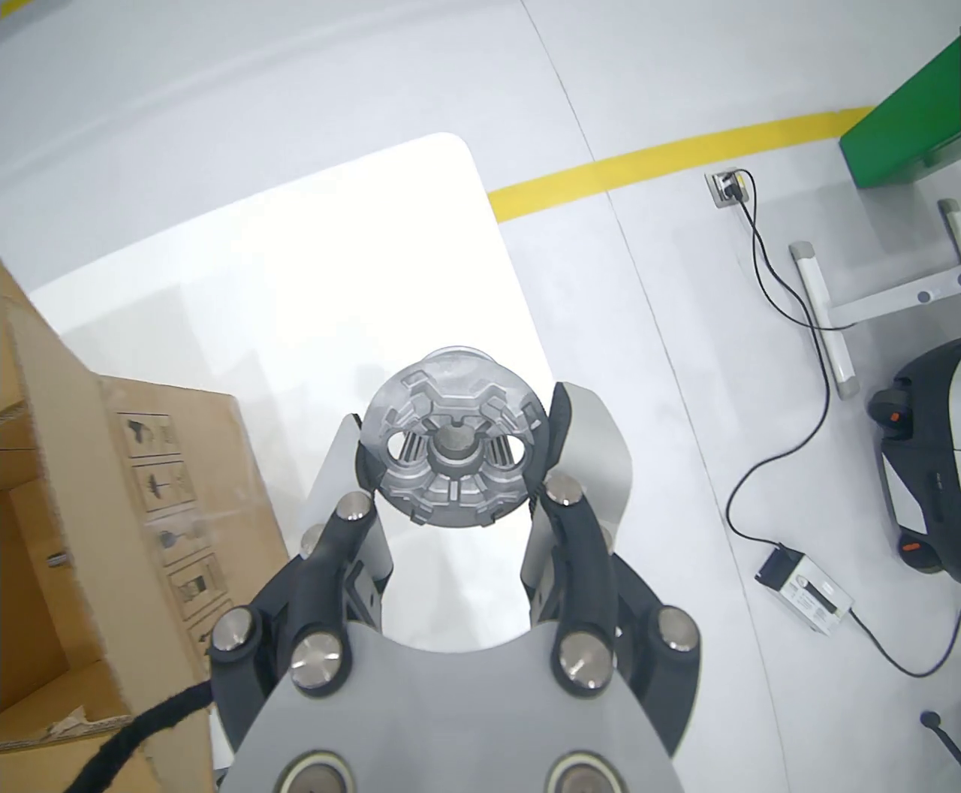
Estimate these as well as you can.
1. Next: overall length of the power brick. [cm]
roughly 25 cm
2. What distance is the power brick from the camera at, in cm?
roughly 88 cm
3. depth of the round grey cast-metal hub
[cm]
roughly 11 cm
